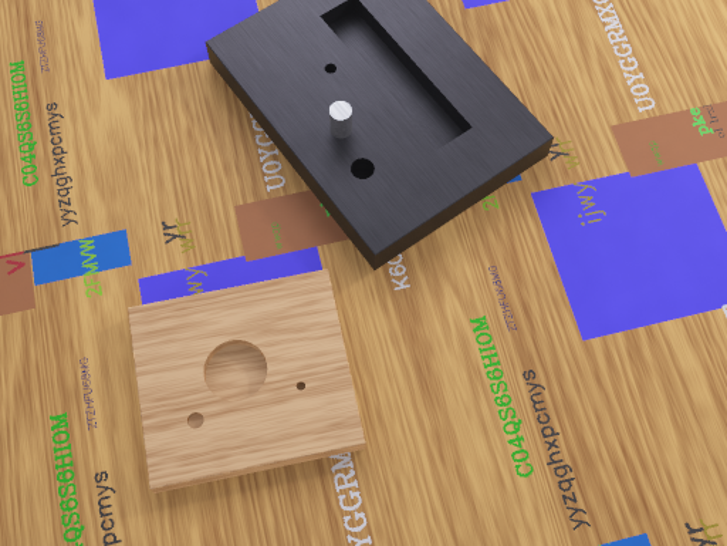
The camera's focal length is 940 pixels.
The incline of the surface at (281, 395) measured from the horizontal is 0 deg.
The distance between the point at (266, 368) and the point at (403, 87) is 18 centimetres.
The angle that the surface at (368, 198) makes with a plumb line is 90 deg.
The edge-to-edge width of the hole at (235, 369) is 3 centimetres.
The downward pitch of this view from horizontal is 67 deg.
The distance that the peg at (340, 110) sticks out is 2 centimetres.
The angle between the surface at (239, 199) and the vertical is 90 deg.
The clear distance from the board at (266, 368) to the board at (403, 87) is 2 centimetres.
